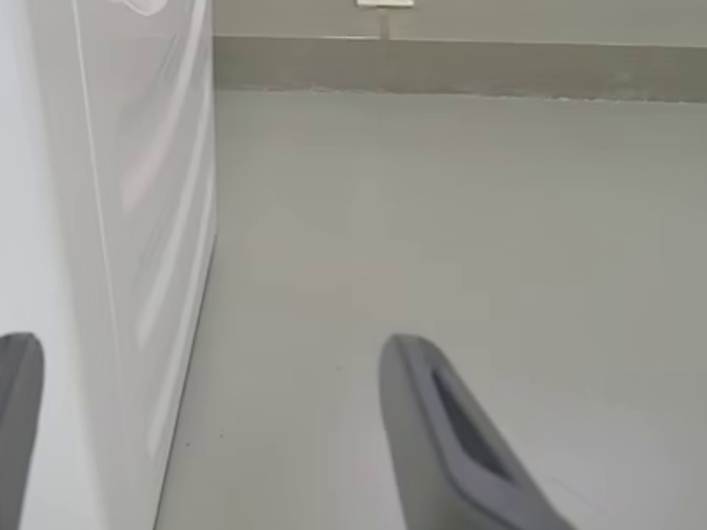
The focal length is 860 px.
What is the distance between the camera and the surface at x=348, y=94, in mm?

about 1120 mm

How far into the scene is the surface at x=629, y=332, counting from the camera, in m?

about 0.783 m

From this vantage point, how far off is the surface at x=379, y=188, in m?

about 0.946 m

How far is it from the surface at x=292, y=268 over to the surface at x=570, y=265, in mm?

about 261 mm

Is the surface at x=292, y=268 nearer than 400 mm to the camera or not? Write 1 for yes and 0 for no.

0

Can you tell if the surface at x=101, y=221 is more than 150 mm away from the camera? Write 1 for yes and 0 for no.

1

